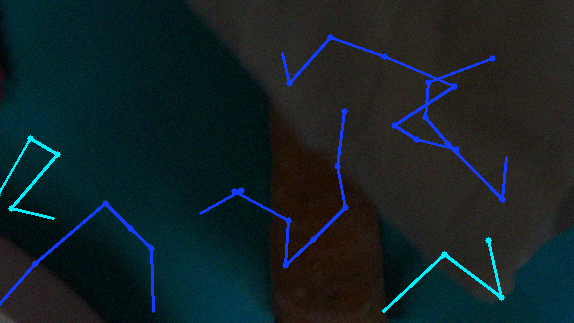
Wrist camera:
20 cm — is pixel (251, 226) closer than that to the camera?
Yes
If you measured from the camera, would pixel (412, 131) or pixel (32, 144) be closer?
pixel (412, 131)
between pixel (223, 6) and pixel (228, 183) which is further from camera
pixel (228, 183)
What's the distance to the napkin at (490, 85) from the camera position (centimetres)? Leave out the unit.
6.4
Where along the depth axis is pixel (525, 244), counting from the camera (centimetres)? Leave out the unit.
7.1
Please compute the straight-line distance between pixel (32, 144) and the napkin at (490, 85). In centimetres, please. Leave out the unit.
8.0
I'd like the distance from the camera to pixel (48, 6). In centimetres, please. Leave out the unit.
7.8
